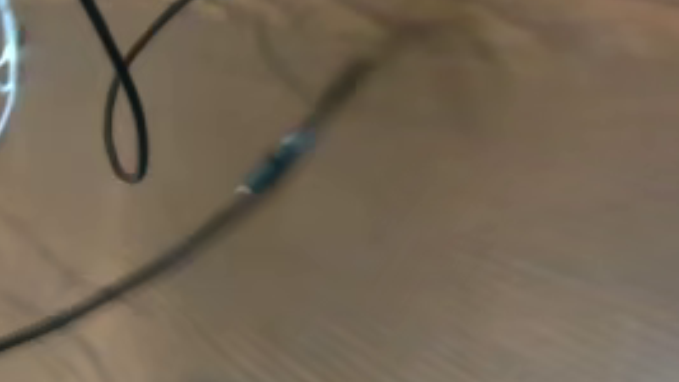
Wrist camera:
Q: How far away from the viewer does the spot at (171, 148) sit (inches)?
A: approximately 20.1 inches
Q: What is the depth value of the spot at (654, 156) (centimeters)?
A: approximately 26.6 centimeters
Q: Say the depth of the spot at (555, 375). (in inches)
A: approximately 11.1 inches
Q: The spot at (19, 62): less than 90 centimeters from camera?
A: yes
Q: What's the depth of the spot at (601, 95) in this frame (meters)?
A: approximately 0.284 meters
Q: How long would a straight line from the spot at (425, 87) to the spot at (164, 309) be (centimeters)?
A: approximately 23.6 centimeters
